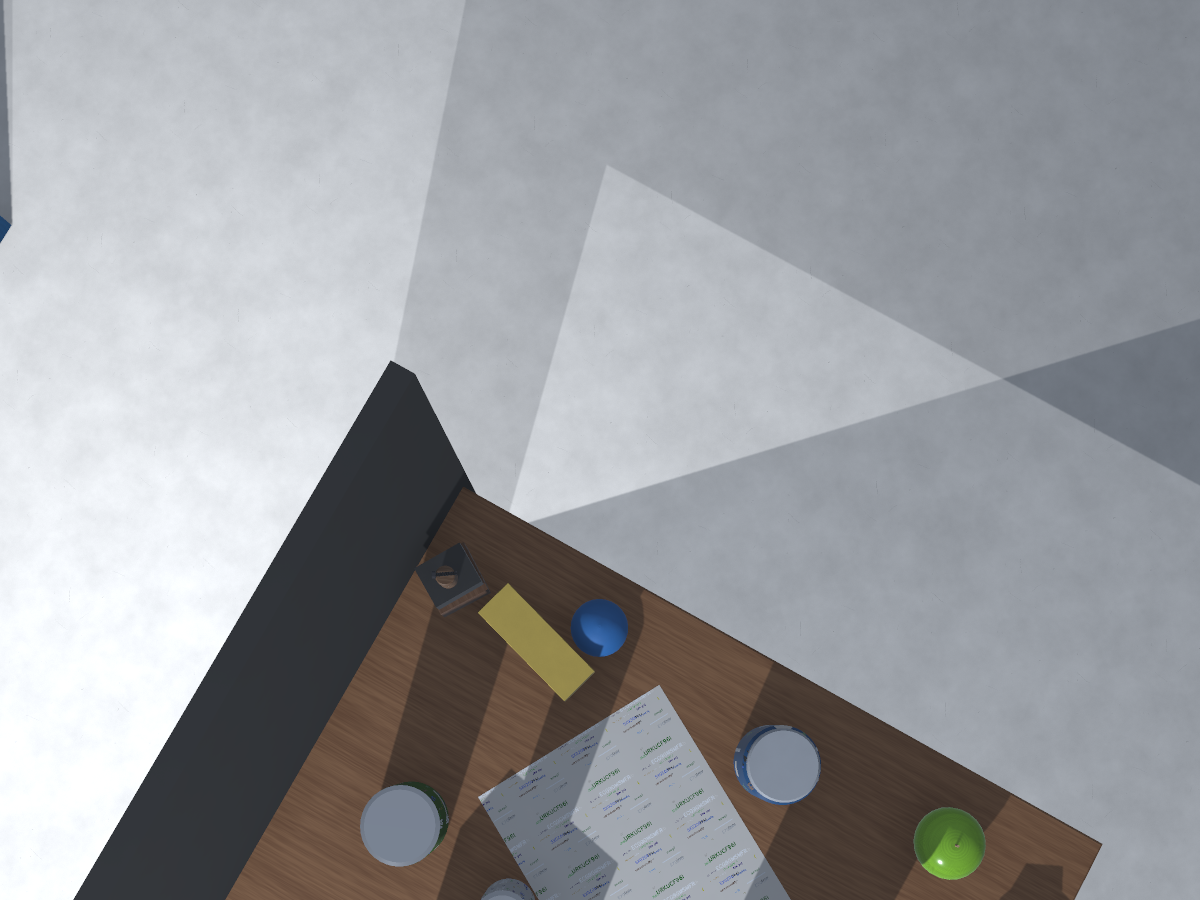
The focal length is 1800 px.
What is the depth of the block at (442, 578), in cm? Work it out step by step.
Physical size ≈ 4.9 cm
Edges: (426, 588), (471, 563)
Size in pixels = √((471 − 426)² + (588 − 563)²) = 51 px
Distance from the camera = focal length × physical size / size in pixels = 1800 × 4.9 / 51 = 172.9 cm
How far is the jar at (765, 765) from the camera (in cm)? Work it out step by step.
Physical size ≈ 8.3 cm
Edges: (734, 765), (820, 765)
Size in pixels = 820 − 734 = 86 px
Distance from the camera = focal length × physical size / size in pixels = 1800 × 8.3 / 86 = 173.7 cm
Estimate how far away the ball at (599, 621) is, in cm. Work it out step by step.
Physical size ≈ 5.5 cm
Edges: (599, 599), (599, 656)
Size in pixels = 656 − 599 = 57 px
Distance from the camera = focal length × physical size / size in pixels = 1800 × 5.5 / 57 = 173.7 cm
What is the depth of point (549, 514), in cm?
247.6
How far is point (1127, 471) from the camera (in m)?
2.488
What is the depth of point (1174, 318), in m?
2.521
